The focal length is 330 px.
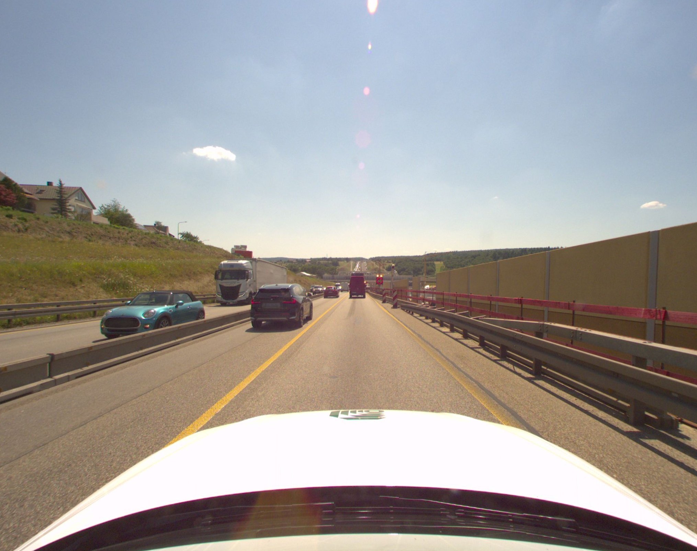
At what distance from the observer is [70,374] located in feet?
18.2

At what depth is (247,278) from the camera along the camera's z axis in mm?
27612

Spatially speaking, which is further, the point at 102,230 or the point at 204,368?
the point at 102,230

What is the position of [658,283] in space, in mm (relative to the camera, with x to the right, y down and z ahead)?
(8218, 211, 8721)

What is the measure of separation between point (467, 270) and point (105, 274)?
90.0 feet

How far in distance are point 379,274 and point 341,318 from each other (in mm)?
52733

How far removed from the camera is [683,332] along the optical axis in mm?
8001

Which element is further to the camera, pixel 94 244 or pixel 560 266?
pixel 94 244

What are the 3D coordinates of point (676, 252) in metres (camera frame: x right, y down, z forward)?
(8.21, -0.57, 8.26)

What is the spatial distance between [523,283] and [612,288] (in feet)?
18.8

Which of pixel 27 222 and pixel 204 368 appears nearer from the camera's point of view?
pixel 204 368

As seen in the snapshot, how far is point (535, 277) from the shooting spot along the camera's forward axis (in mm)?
14862

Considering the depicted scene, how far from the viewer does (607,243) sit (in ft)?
34.8

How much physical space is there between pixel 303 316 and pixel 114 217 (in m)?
87.8

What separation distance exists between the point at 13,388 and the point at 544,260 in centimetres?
1631

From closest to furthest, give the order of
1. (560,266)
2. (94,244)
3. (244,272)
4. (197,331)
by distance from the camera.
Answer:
(197,331) < (560,266) < (244,272) < (94,244)

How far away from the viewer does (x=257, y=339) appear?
9506mm

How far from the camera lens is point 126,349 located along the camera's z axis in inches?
278

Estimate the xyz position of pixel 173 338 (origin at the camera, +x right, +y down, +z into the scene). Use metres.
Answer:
(-4.62, 1.65, 8.80)

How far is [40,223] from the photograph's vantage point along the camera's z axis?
41.4 m

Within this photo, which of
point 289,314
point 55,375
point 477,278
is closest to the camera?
point 55,375

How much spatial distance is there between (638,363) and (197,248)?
82.0m

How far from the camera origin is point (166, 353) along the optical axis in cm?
758
